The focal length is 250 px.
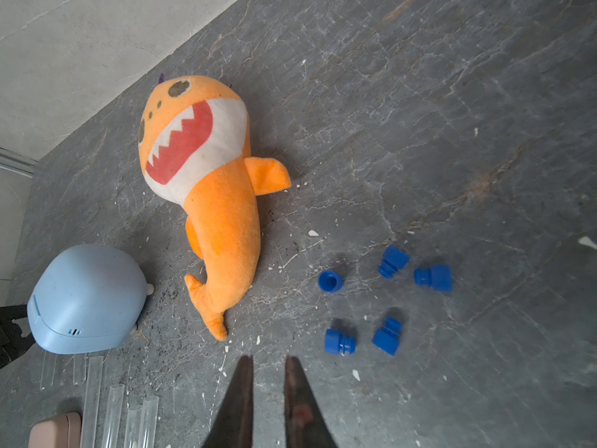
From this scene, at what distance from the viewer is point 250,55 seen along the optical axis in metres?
0.311

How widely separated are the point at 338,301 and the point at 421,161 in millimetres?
120

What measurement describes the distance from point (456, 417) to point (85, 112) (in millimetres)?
735

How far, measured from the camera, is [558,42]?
7.30 inches

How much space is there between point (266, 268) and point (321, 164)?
0.104 metres

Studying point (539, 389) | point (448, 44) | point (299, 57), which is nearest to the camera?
point (539, 389)

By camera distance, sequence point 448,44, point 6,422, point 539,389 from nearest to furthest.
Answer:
1. point 539,389
2. point 448,44
3. point 6,422

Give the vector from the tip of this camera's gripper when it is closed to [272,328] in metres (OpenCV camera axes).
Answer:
(-0.015, 0.036, 0.126)

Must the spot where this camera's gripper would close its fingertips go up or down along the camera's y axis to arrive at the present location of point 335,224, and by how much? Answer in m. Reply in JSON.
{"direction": "up", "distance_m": 0.050}

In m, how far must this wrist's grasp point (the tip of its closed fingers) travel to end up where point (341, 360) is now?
0.117

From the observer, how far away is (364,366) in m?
0.187

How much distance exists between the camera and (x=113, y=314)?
23.9cm

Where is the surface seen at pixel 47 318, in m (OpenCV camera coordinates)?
(-0.236, 0.083, 0.211)

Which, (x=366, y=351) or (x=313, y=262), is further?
(x=313, y=262)

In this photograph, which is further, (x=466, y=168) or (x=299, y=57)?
(x=299, y=57)

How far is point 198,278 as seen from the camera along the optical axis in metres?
0.267

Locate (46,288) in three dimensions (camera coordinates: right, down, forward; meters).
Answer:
(-0.248, 0.059, 0.221)

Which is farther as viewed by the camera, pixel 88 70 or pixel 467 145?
pixel 88 70

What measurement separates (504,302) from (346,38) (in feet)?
0.809

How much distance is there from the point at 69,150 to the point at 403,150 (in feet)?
2.153

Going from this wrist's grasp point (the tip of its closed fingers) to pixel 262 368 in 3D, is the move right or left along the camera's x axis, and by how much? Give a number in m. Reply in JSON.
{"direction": "left", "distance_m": 0.023}

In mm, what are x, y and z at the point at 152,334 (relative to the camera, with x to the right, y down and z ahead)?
(-173, 121, 278)

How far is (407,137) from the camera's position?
21.1cm

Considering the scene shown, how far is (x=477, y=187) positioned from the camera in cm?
18.5

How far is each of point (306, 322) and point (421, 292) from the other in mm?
89

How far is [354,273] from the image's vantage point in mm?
204

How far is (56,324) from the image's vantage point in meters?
0.210
